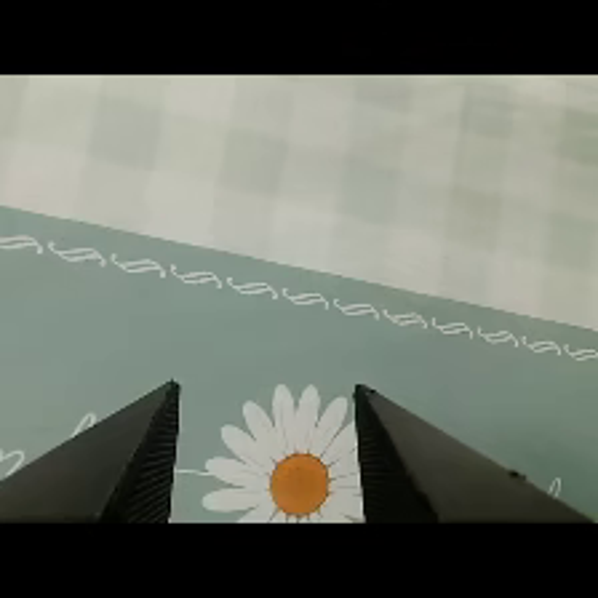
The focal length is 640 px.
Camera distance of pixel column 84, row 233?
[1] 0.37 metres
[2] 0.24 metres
1
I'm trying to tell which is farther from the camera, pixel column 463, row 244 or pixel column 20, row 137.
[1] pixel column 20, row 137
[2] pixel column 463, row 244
2
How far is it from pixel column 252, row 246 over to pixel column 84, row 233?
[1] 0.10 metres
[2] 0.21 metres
1
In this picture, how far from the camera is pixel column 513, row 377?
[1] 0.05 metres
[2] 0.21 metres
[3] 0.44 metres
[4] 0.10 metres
3
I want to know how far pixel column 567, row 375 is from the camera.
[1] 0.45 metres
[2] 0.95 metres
1
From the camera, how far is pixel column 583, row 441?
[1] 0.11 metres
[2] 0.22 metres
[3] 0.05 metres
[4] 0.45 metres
4
